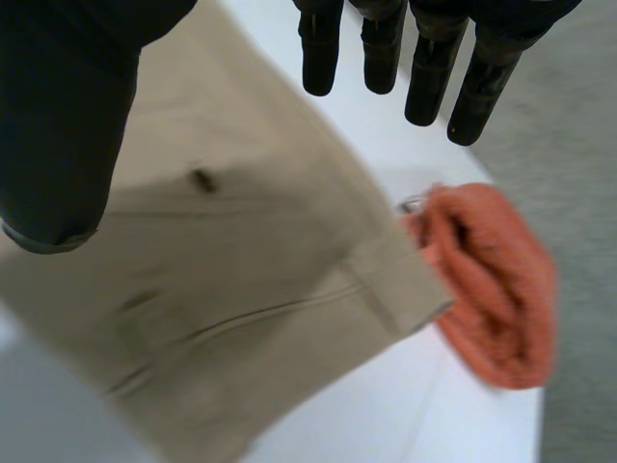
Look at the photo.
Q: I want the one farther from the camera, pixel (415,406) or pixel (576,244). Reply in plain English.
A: Between pixel (415,406) and pixel (576,244), the object deeper in the scene is pixel (576,244).
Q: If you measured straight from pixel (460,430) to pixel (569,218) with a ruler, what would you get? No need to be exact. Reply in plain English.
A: A straight line from pixel (460,430) to pixel (569,218) would be 50 cm long.
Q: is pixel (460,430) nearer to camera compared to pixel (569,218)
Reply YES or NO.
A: YES
